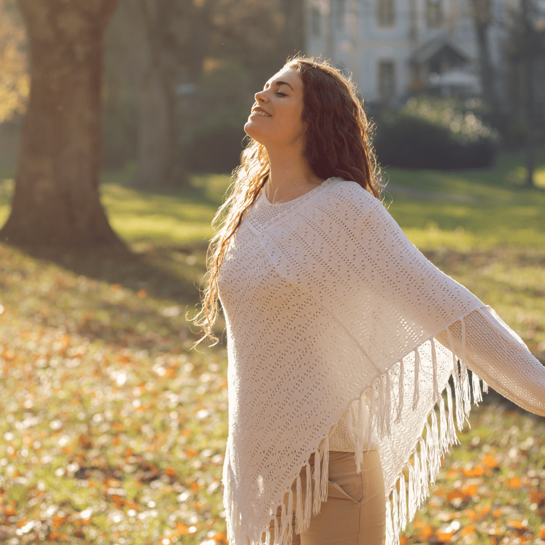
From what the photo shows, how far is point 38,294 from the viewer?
1091cm

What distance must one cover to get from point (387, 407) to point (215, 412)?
4477 mm

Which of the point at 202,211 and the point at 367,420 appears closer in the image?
the point at 367,420

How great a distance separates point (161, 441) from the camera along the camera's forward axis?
6027 millimetres

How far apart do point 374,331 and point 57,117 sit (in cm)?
1223

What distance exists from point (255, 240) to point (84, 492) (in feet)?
10.8

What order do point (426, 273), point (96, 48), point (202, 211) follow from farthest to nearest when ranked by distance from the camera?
point (202, 211), point (96, 48), point (426, 273)

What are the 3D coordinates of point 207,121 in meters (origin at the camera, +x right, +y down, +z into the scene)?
(-2.95, -6.89, 33.16)

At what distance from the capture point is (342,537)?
2293 millimetres

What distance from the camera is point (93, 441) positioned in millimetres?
6000

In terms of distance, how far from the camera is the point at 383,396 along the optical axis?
7.68 ft

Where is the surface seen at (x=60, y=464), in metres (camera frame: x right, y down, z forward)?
(-1.61, 1.46, 5.54)

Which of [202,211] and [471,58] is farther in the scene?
[471,58]

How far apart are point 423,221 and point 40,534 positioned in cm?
1462

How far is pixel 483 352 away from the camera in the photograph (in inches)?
84.9

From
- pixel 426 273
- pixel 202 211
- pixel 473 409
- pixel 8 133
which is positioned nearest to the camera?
pixel 426 273

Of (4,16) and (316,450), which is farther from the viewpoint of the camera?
(4,16)

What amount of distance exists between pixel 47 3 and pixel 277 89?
461 inches

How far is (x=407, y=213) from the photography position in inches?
754

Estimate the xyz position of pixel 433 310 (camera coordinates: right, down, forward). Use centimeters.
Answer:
(48, 11, 219)

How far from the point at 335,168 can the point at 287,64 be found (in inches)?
17.5

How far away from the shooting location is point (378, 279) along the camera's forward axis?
2.25 meters

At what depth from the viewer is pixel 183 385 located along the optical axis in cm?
736
